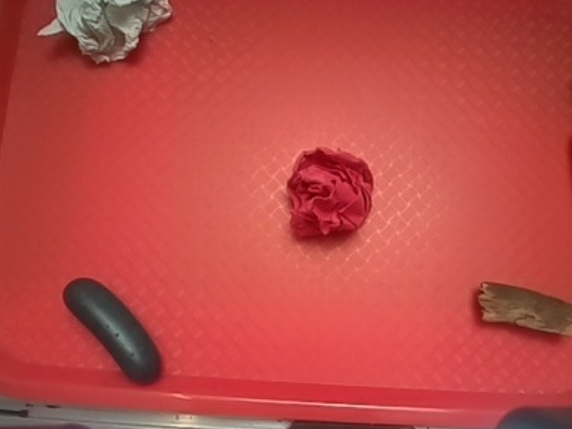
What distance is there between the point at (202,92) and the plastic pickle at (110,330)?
Best guess: 0.155 metres.
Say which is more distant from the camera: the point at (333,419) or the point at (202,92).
The point at (202,92) is further.
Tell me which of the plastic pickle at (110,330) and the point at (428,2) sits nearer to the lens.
The closer one is the plastic pickle at (110,330).
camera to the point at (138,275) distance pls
Roughly 0.293 metres from the viewpoint.
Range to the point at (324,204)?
Depth: 0.273 metres.
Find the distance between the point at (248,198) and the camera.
Somewhere near 0.302 metres.
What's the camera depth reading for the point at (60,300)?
Depth: 0.291 metres.
